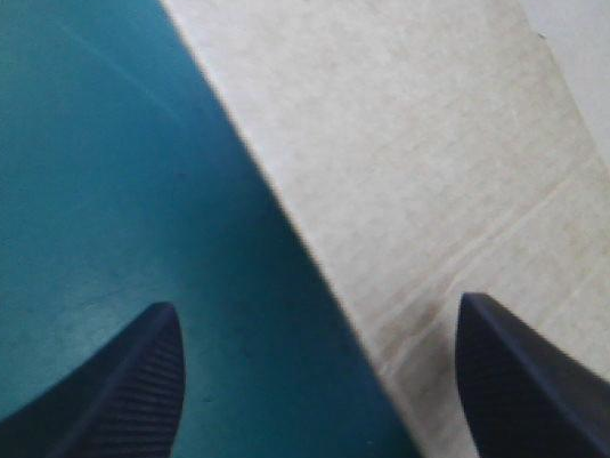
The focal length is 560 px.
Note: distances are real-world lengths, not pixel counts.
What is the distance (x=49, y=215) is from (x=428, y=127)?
0.15 m

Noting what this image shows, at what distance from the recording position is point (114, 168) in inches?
8.40

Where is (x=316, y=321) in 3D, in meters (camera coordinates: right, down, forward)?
(0.005, 0.036, 0.225)

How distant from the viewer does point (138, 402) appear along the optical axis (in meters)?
0.10

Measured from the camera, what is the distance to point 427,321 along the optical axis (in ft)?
0.42

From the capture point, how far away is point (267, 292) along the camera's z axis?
223mm

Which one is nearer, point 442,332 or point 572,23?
point 442,332

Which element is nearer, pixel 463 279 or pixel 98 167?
pixel 463 279

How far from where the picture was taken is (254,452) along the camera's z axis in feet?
0.76

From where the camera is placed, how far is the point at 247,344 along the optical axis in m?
0.23

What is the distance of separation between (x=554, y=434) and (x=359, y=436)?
0.539ft

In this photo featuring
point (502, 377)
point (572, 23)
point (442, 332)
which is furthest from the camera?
point (572, 23)

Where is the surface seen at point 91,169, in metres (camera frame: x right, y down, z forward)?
(-0.080, -0.022, 0.213)

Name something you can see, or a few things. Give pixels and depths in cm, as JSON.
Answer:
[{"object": "brown box", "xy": [433, 174], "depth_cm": 14.0}, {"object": "teal-green cover", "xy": [70, 151], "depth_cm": 21.2}]

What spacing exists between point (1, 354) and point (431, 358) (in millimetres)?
173

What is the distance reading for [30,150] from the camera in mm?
212

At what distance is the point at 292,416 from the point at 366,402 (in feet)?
0.10

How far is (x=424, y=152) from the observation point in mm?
140
